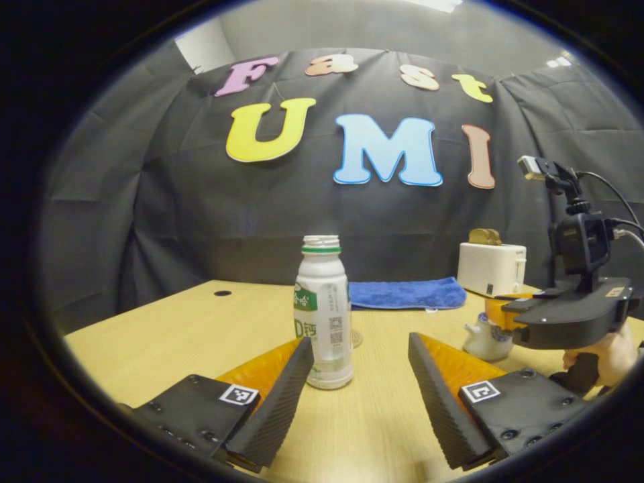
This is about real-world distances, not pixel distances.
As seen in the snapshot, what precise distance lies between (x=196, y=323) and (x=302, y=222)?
0.470m

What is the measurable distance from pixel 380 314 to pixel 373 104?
0.836 metres

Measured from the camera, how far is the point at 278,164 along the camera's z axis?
27.62 inches

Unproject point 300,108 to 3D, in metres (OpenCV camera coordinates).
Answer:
(-0.107, -0.589, 0.691)

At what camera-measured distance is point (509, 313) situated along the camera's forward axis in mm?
169

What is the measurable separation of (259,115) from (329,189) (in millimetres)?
478

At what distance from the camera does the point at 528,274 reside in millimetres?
603

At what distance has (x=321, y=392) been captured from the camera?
0.209 meters

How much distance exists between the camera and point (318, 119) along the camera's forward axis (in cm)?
68.7

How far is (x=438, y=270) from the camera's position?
0.667m

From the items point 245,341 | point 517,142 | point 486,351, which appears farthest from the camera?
point 517,142

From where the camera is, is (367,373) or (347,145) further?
(347,145)

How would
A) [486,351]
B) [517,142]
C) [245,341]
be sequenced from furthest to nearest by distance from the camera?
[517,142] → [245,341] → [486,351]

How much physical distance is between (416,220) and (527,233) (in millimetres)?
573

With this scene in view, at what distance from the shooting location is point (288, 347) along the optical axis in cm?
13.0

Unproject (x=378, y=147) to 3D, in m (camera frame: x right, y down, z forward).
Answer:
(0.186, -0.373, 0.666)

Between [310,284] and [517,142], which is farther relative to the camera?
[517,142]

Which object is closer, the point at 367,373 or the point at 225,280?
the point at 367,373

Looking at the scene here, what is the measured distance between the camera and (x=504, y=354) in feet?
0.610

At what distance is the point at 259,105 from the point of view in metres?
0.705

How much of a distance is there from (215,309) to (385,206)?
2.041 ft

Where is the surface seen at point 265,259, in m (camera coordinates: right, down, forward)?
(-0.199, 0.071, 0.728)

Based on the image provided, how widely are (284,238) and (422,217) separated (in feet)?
1.552
